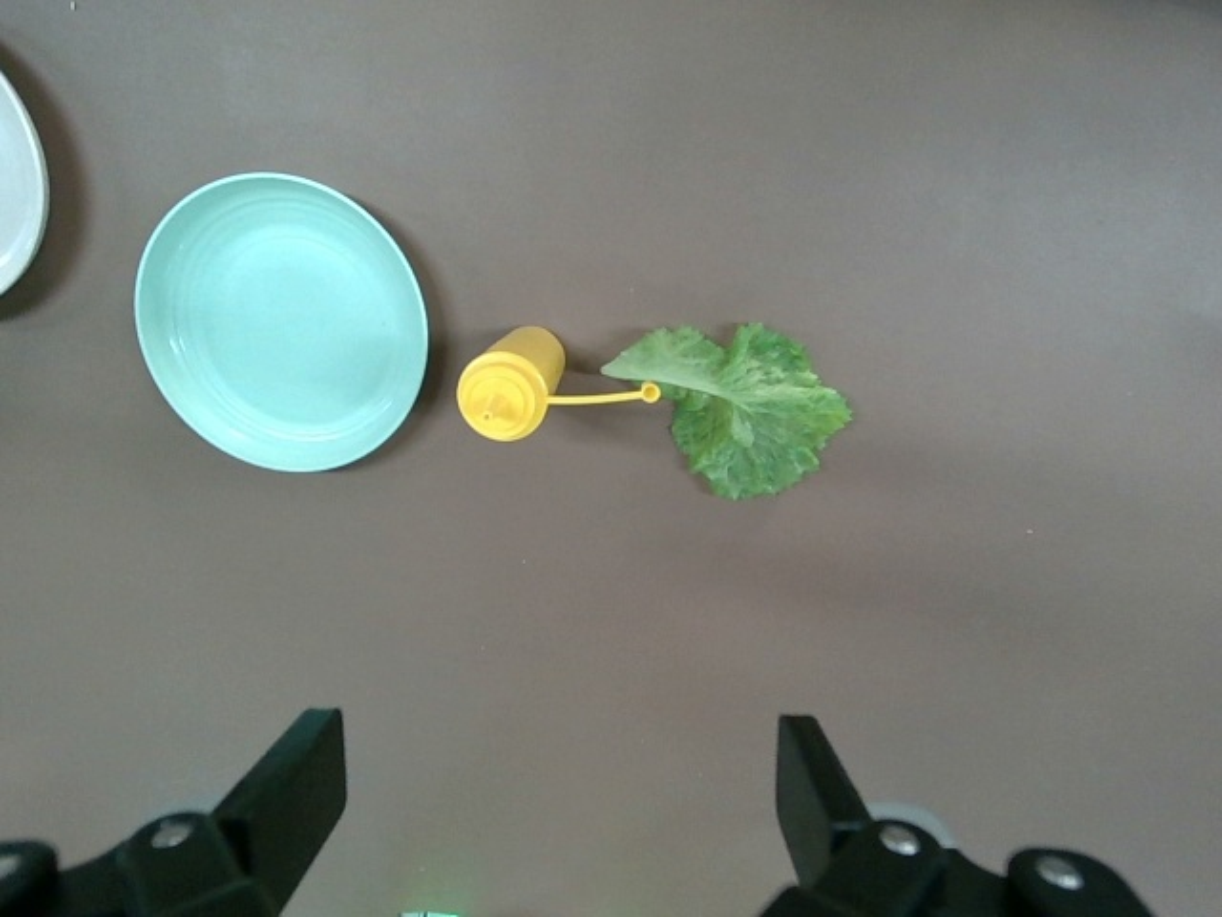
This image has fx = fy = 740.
<question>Starting above the leaf at (753, 421), does the gripper need to move left in the image to reach the yellow squeeze bottle at (506, 386)?</question>
<answer>Yes</answer>
<question>From the camera's view, is the claim 'the yellow squeeze bottle at (506, 386) is not left of the leaf at (753, 421)' mistaken?</question>
<answer>Yes</answer>
